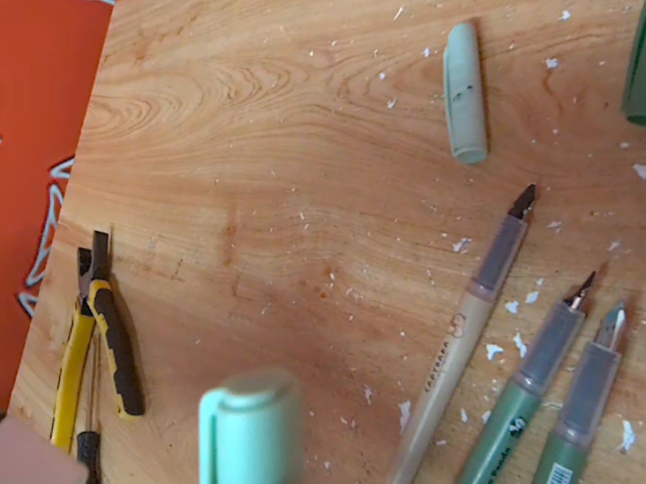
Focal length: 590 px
[INFO] the spot at 513,404 depth from viewpoint (centimeters): 21.5
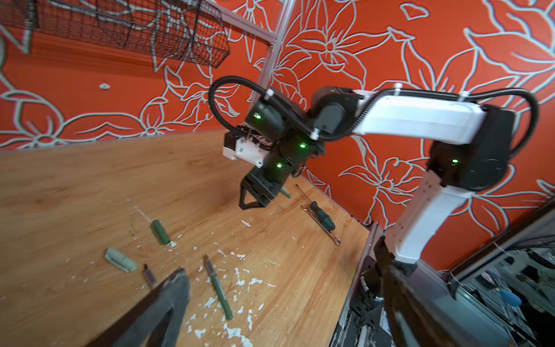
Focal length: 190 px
[INFO] the spot at 408,307 depth from viewpoint (centimeters): 7.1
